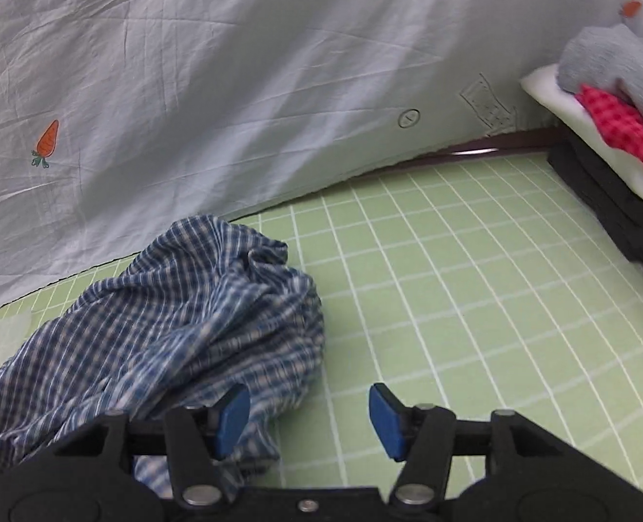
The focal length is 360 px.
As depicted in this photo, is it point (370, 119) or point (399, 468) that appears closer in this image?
point (399, 468)

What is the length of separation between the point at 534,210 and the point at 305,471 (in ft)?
1.106

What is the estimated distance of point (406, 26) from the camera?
30.0 cm

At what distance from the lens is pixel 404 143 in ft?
1.261

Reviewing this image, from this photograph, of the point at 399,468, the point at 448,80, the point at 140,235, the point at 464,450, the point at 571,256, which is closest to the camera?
the point at 464,450

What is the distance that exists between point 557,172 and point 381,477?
16.17 inches

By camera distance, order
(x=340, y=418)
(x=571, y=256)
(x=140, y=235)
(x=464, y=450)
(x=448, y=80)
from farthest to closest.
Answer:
(x=140, y=235), (x=448, y=80), (x=571, y=256), (x=340, y=418), (x=464, y=450)

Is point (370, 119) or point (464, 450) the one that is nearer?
point (464, 450)

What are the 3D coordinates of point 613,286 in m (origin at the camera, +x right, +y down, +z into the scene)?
(0.264, 0.014, 0.252)

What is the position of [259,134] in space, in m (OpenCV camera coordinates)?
(-0.064, -0.135, 0.367)

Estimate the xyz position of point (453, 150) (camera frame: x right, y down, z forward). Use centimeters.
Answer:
(16.7, -14.4, 43.0)

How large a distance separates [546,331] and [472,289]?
0.071 meters

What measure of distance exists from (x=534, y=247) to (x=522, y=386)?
0.151 metres

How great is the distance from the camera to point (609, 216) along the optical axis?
28.9 cm

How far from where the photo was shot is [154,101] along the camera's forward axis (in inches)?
13.11

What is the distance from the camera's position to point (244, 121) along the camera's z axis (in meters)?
0.360

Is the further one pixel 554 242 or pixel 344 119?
pixel 344 119

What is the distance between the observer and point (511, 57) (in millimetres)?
333

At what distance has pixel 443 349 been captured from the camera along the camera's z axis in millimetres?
242

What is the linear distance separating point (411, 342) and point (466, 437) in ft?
0.574

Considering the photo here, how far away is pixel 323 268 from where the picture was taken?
1.065ft

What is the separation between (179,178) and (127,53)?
16.1cm

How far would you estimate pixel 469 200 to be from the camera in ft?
1.219
